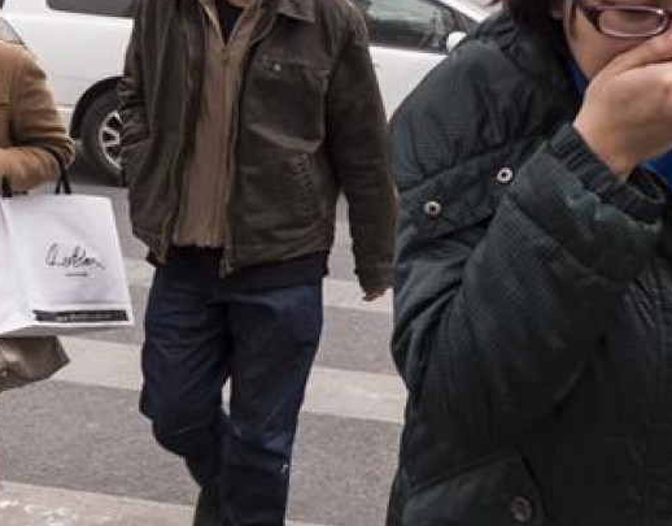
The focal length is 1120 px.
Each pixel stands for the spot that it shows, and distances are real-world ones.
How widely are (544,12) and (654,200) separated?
27 centimetres

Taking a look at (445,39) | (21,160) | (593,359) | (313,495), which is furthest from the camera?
(445,39)

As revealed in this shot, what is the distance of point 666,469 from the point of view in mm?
1257

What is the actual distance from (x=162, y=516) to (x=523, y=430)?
7.86 feet

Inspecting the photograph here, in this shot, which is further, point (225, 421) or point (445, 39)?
point (445, 39)

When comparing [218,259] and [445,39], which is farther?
[445,39]

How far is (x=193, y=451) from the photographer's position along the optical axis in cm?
291

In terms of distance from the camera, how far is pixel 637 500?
127 cm

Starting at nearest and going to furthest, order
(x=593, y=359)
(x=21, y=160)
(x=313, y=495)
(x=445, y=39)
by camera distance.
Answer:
(x=593, y=359) < (x=21, y=160) < (x=313, y=495) < (x=445, y=39)

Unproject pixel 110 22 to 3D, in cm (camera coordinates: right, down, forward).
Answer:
(-165, -176, 825)

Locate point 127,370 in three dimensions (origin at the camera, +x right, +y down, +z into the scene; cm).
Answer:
(-85, 44, 464)

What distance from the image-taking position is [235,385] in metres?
2.79

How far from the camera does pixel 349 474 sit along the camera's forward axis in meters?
3.71

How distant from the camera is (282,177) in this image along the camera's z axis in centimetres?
270

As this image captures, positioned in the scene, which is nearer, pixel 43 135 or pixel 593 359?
pixel 593 359

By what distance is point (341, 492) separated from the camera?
11.8ft

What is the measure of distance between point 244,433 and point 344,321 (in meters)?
2.64

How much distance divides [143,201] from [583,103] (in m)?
1.80

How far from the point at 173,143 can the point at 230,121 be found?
6.3 inches

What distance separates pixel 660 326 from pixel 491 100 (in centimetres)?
31

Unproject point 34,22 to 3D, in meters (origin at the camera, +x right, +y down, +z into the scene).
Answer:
(-2.20, -1.75, 8.23)

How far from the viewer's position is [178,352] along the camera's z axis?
2.76 m

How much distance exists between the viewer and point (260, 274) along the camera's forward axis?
2.73m
